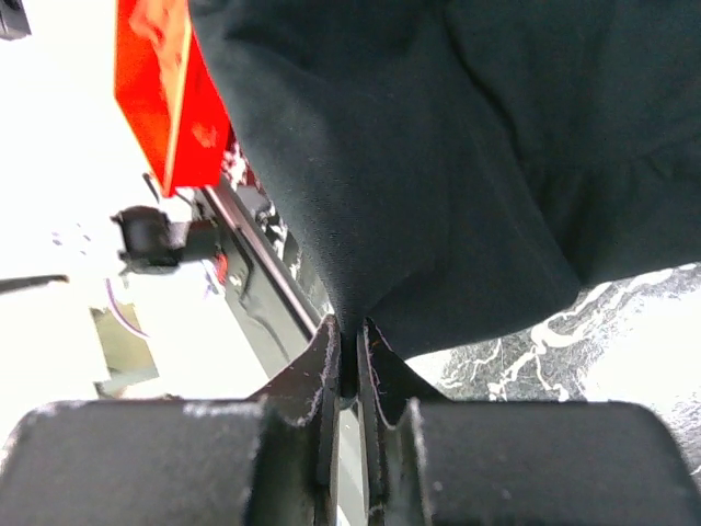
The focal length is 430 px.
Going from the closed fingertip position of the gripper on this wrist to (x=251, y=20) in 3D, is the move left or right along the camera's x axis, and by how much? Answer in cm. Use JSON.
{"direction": "left", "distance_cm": 3.6}

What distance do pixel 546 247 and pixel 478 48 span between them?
0.121 metres

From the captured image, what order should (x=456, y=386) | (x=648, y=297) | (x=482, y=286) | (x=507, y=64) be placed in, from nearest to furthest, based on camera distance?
1. (x=482, y=286)
2. (x=648, y=297)
3. (x=507, y=64)
4. (x=456, y=386)

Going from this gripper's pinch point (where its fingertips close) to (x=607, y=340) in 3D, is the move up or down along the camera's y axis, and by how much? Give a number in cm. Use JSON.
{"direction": "down", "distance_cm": 2.2}

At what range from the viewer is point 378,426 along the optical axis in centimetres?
7.2

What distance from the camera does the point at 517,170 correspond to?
9.93 inches

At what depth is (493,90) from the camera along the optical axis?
0.249m

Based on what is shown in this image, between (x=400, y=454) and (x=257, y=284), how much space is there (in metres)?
0.532

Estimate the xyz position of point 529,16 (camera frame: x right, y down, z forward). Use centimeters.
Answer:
(9.6, -13.8, 23.4)

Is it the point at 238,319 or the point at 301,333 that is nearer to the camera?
the point at 301,333

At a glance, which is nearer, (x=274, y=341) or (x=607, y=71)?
(x=607, y=71)

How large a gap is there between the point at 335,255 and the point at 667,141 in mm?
182

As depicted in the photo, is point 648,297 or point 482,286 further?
point 648,297

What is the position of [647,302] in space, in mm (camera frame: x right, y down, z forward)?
(155, 19, 225)

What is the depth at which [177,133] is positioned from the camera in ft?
1.672

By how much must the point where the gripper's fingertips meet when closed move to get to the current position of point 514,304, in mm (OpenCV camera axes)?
(80, -1, 61)

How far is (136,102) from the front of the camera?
2.284 feet

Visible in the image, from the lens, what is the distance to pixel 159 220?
1.797 feet

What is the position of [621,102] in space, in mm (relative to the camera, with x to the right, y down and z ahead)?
(136, -84, 216)

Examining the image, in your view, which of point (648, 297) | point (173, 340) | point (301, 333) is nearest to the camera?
point (648, 297)

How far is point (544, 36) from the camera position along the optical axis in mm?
233

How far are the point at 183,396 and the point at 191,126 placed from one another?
0.602 m

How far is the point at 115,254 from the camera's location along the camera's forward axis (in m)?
0.500

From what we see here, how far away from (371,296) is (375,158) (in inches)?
2.12

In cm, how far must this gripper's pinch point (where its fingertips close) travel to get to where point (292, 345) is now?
38.1

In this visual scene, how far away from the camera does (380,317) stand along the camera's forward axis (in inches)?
6.41
